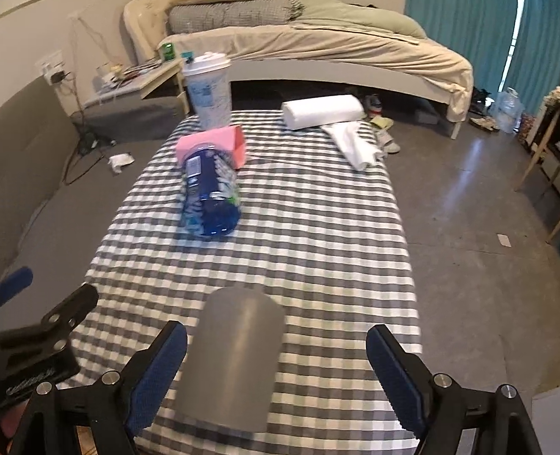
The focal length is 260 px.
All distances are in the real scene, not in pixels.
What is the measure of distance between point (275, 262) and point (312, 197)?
0.368 ft

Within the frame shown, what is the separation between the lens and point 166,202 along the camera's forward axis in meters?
0.343

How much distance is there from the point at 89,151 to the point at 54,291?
694 mm

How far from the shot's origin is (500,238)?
0.929 m

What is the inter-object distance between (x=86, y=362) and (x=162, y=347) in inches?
8.87

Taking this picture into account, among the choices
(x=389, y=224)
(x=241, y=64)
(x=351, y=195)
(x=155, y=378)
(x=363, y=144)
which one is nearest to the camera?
(x=155, y=378)

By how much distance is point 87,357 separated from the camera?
0.665 ft

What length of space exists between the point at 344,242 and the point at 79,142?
3.842 ft

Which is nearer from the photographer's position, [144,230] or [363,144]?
[144,230]

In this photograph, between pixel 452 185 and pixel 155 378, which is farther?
pixel 452 185

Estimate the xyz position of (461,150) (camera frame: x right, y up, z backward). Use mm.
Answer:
(1214, 550, -1395)

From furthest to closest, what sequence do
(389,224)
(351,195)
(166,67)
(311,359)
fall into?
(166,67), (351,195), (389,224), (311,359)

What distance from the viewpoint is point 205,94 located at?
40.7 cm

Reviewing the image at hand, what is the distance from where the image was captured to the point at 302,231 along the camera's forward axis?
307 millimetres

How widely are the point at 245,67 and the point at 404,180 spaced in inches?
43.95

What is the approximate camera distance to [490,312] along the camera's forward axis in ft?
2.317

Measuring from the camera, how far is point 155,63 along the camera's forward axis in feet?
3.801

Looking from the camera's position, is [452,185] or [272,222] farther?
[452,185]

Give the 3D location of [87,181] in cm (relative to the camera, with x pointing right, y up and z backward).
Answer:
(-69.2, 18.7, -74.8)

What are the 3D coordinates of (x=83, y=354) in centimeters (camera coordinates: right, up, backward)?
(-22.1, -13.5, -20.3)

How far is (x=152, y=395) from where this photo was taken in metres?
0.068

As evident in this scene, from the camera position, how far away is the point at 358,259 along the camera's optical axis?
28.0cm

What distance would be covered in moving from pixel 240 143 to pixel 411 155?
1.249 meters
